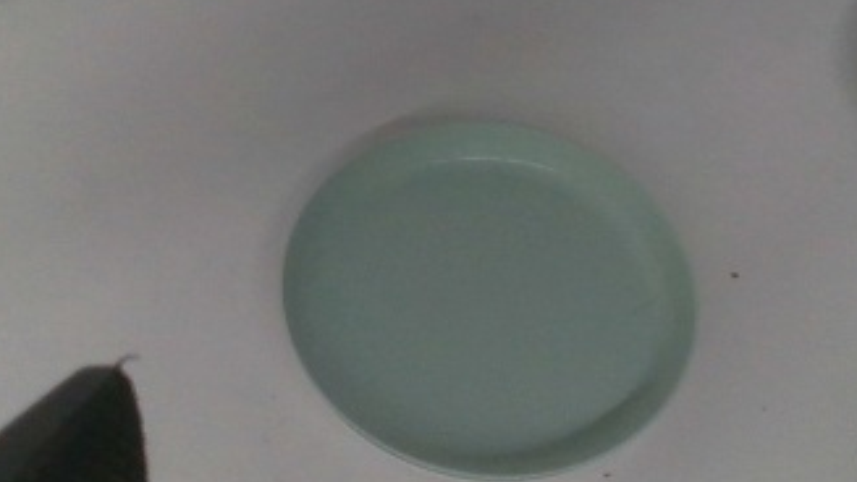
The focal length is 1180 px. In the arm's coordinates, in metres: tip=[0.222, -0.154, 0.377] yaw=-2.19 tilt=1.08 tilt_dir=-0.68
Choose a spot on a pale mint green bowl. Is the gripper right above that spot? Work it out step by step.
Pale mint green bowl: at (488, 299)
Spot straight below the gripper: below the picture
Error right in the picture ≈ 0.034 m
Error up in the picture ≈ 0.234 m
Picture right, in the arm's axes = (cos(yaw), sin(yaw)) = (cos(-2.19), sin(-2.19)) = (-0.580, -0.814)
Picture up, in the arm's axes = (-sin(yaw), cos(yaw)) = (0.814, -0.580)
Move = error right × picture right + error up × picture up = 0.034 × (-0.580, -0.814) + 0.234 × (0.814, -0.580) = (0.171, -0.163) m
Goal = tip + move = (0.222, -0.154) + (0.171, -0.163) = (0.393, -0.317) m
Length of the move = √(0.171² + (-0.163)²) = 0.236 m
Lined up (within 0.02 m)? 0.236 ≥ 0.02, so no
